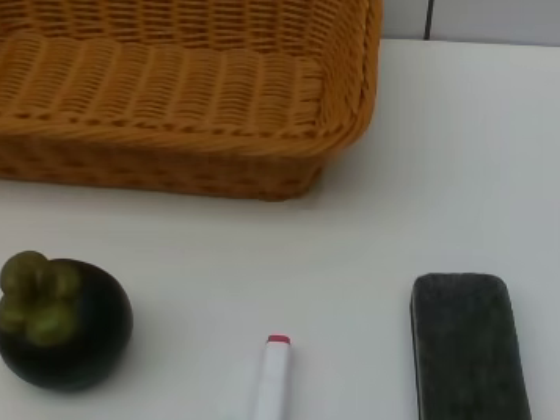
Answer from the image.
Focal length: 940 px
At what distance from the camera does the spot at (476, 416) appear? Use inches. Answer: It's 16.6 in away.
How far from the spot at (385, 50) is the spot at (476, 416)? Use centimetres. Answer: They're about 31.8 cm apart.
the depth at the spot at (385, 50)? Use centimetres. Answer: The spot at (385, 50) sits about 66.5 cm away.
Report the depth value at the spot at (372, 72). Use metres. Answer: It's roughly 0.535 m from the lens.
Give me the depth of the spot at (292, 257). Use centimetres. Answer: Its depth is about 51.9 cm.
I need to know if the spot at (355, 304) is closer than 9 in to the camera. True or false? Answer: false
